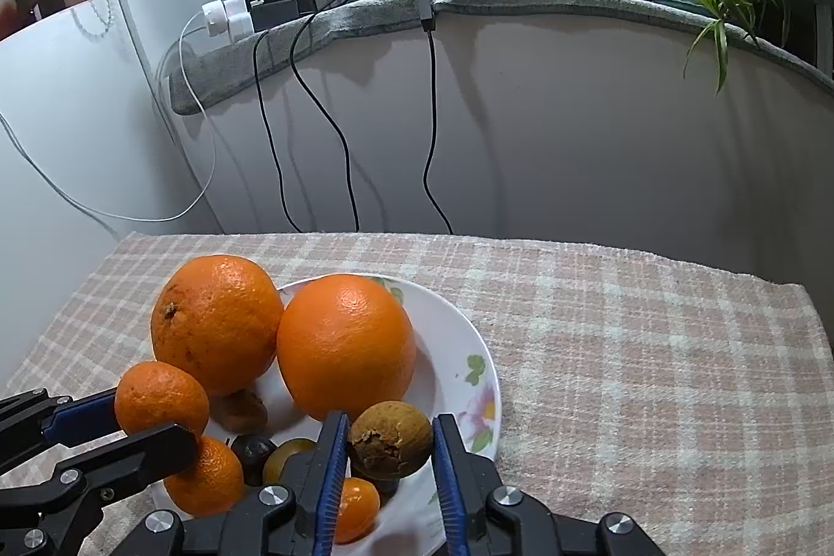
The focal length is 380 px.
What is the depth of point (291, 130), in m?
0.448
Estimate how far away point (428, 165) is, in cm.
43.0
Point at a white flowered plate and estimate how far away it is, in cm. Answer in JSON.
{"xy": [462, 335], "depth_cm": 17.8}
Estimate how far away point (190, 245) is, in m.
0.370
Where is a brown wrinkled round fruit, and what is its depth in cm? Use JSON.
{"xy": [390, 440], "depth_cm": 10.7}
